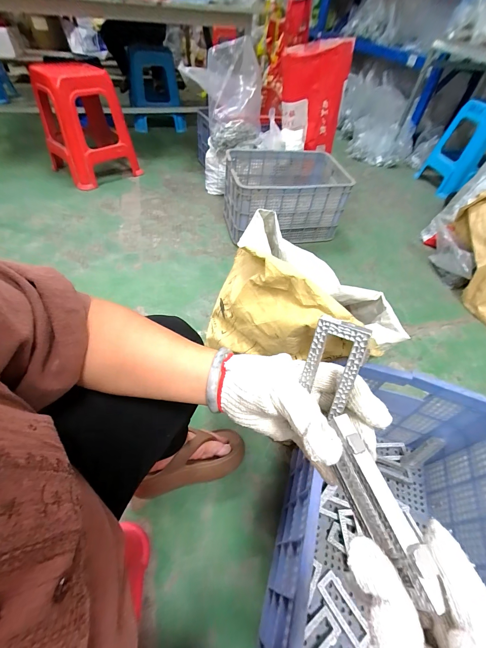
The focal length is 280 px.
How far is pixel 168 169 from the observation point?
6.021 feet

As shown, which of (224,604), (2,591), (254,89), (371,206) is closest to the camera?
(2,591)

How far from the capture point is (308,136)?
146.8cm

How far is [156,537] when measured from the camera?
1.972 ft

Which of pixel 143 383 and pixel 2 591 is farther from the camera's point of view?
pixel 143 383

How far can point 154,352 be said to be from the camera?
27.3cm

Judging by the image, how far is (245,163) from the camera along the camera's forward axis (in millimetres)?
1340

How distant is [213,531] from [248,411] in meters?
0.51

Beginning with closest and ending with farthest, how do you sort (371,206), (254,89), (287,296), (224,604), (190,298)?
(287,296), (224,604), (190,298), (254,89), (371,206)

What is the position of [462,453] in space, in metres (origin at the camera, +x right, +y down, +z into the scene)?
(0.470, 0.278, 0.600)

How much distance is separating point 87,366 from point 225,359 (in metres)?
0.13

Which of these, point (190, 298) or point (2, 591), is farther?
point (190, 298)

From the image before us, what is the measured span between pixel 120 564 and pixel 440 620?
0.27 meters

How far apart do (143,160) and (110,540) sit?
2135mm

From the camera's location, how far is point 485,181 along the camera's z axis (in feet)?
4.02

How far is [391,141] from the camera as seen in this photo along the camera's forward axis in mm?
2102

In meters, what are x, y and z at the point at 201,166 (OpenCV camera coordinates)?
(-0.277, -1.044, 1.862)

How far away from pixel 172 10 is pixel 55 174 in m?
1.05

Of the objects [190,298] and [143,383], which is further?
[190,298]

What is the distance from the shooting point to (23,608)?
5.50 inches

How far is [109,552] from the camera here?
0.26 m

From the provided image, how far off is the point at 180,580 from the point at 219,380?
54.9cm

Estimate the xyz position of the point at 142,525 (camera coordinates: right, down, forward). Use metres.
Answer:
(-0.220, 0.443, 0.615)
